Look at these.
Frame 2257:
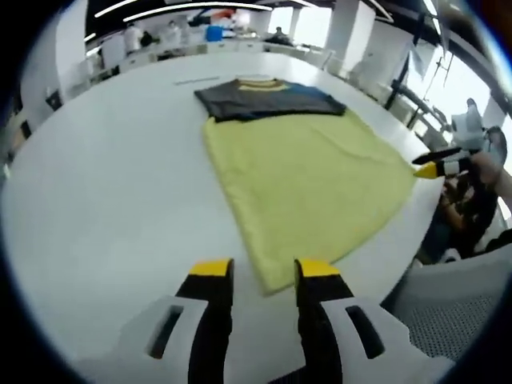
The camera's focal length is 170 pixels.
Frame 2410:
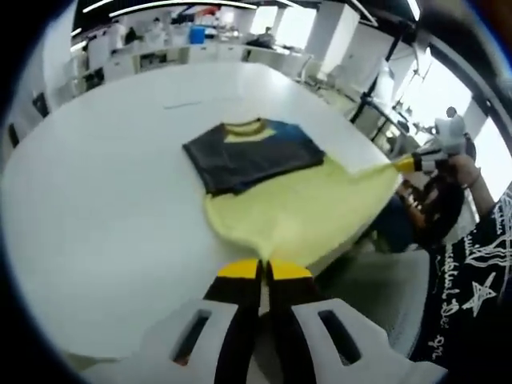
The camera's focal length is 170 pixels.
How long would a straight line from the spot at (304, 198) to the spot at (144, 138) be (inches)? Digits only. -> 15.6
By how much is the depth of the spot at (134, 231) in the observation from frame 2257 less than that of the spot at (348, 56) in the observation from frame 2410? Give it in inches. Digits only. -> 113.8
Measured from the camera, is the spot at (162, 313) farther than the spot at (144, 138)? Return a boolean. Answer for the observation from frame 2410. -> false
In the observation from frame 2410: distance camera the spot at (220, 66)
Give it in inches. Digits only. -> 31.8
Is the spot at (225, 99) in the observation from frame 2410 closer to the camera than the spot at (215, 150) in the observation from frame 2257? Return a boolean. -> false
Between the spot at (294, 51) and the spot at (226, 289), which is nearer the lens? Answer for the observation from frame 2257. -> spot at (226, 289)
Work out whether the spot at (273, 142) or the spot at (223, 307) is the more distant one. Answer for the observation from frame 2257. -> spot at (273, 142)
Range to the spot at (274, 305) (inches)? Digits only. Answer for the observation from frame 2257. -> 4.2
